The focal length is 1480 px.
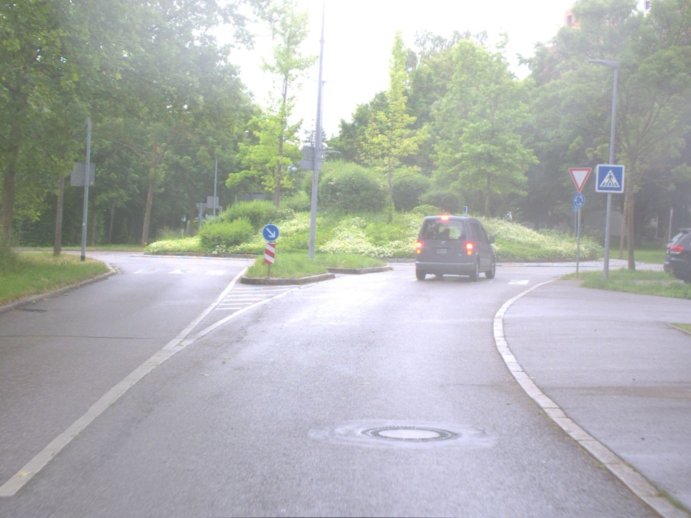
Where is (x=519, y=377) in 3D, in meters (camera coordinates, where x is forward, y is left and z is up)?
(15.93, -1.87, -1.27)

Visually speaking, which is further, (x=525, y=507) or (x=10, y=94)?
(x=10, y=94)

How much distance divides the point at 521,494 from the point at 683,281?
31.8m

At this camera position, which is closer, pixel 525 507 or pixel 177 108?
pixel 525 507

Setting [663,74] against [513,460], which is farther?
[663,74]

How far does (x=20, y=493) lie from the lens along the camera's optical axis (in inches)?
340

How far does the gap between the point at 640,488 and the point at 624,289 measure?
3067cm

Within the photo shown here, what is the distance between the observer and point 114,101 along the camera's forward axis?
112ft

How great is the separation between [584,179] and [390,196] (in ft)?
66.3

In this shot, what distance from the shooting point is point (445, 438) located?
11271mm

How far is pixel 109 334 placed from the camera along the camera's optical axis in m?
21.5

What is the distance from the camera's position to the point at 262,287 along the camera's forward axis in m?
36.5

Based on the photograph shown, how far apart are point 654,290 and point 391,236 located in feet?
70.9

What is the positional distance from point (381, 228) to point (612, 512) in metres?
50.9

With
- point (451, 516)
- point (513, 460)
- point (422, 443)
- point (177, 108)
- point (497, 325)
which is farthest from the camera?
point (177, 108)

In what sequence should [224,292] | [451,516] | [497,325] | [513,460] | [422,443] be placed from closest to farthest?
[451,516] < [513,460] < [422,443] < [497,325] < [224,292]

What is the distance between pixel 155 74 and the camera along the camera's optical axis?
1384 inches

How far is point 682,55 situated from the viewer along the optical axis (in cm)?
4530

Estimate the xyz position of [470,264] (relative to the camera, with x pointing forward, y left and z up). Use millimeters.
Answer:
(40784, -3441, -165)

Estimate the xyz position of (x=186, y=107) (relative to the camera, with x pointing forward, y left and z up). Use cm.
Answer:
(3950, 426, 402)

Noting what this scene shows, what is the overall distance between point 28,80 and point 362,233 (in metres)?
25.4

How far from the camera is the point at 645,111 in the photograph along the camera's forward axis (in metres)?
39.6

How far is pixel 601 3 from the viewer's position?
4729 centimetres
